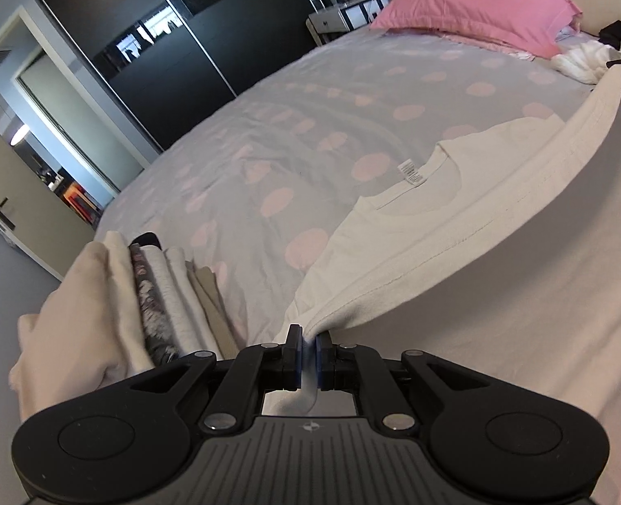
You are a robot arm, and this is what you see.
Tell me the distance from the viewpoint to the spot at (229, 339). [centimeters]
It's 33.9 cm away.

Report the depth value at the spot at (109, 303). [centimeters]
25.9 cm or so.

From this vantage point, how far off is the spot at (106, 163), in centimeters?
The spot at (106, 163) sits about 265.9 cm away.

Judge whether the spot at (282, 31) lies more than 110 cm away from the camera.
yes

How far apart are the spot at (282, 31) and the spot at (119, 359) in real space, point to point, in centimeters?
It's about 231.2 cm.

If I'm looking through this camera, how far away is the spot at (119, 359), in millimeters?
I'd estimate 203 mm.

